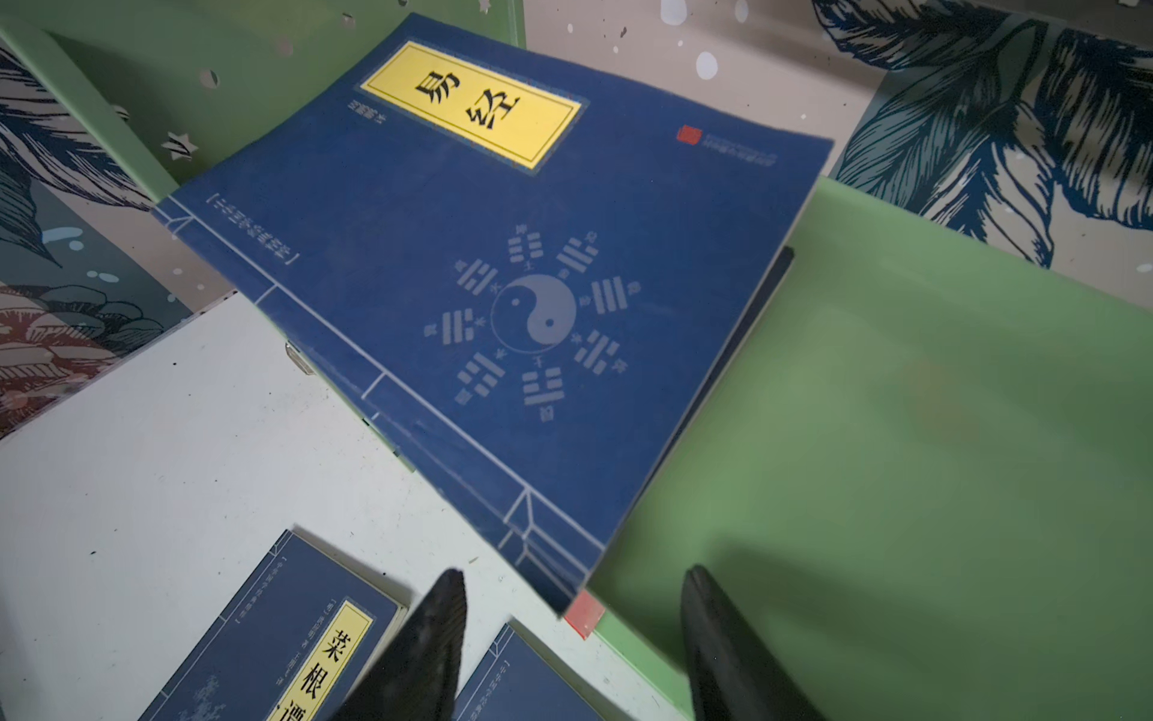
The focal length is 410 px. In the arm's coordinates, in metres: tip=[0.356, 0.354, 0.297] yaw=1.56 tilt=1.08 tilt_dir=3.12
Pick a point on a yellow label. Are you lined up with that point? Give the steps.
Yellow label: pixel (476, 104)
Going straight down, the gripper lands at: (570, 585)
Error right in the image: about -0.035 m
Error up in the image: about 0.149 m
Image right, in the arm's axes = (cos(yaw), sin(yaw)) = (cos(1.56), sin(1.56)) = (0.011, 1.000)
Image up, in the arm's axes = (-sin(yaw), cos(yaw)) = (-1.000, 0.011)
Move = error right * image right + error up * image up = -0.035 * (0.011, 1.000) + 0.149 * (-1.000, 0.011) = (-0.149, -0.033) m
New position = tip + move = (0.356, 0.354) + (-0.149, -0.033) = (0.207, 0.321) m
Distance to move = sqrt((-0.149)^2 + (-0.033)^2) = 0.153 m
Lined up (within 0.02 m)? 0.153 >= 0.02, so no
